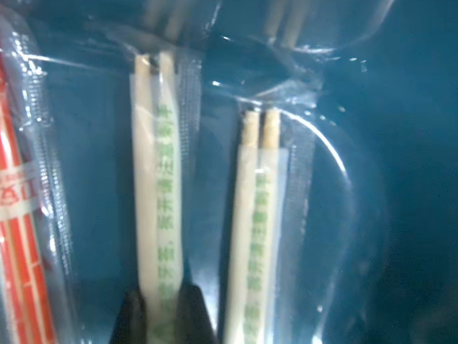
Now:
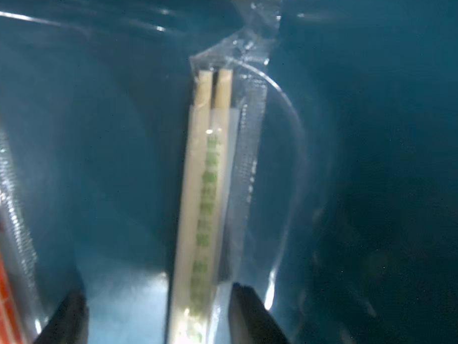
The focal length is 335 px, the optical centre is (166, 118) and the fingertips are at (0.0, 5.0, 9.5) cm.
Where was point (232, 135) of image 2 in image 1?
[282, 175]
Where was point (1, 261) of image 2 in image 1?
[48, 302]
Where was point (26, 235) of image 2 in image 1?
[74, 277]
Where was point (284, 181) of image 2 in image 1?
[331, 230]
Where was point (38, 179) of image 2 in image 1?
[90, 223]
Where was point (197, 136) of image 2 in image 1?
[246, 175]
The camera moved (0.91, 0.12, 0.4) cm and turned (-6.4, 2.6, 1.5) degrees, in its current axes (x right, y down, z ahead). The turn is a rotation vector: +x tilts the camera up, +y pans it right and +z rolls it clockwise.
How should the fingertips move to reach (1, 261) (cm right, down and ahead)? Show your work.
Same point in image 1: (48, 302)
Lens distortion: small
Without the rotation = (48, 302) rotated by (6.4, -2.6, -1.5) degrees = (42, 261)
Parallax in x = 42 - 1 = 41 px
Pixels from centre = 42 - 166 = -124 px
Depth = (focal length · move right - pixels from centre · move ahead) / parallax = (335 · 0.91 - (-124) · 0.4) / 41 = (304.85 - (-49.6)) / 41 = 354.45 / 41 = 8.6 cm
Right of the camera ≈ -4.3 cm
Down from the camera ≈ 3.5 cm
From the fingertips = (right, down, depth) - fingertips = (-4.3, 3.5, 8.6) - (0.0, 5.0, 9.5) = (-4.3, -1.5, -0.9) cm
Would the fingertips close on that exact spot? no
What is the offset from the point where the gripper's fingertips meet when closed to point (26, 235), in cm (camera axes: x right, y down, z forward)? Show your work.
Same point in image 1: (74, 277)
Lens distortion: small
Without the rotation = (74, 277) rotated by (6.4, -2.6, -1.5) degrees = (66, 237)
Parallax in x = 66 - 26 = 40 px
Pixels from centre = 66 - 166 = -100 px
Depth = (focal length · move right - pixels from centre · move ahead) / parallax = (335 · 0.91 - (-100) · 0.4) / 40 = (304.85 - (-40)) / 40 = 344.85 / 40 = 8.6 cm
Right of the camera ≈ -3.6 cm
Down from the camera ≈ 2.8 cm
From the fingertips = (right, down, depth) - fingertips = (-3.6, 2.8, 8.6) - (0.0, 5.0, 9.5) = (-3.6, -2.2, -0.9) cm
Would the fingertips close on that exact spot? no
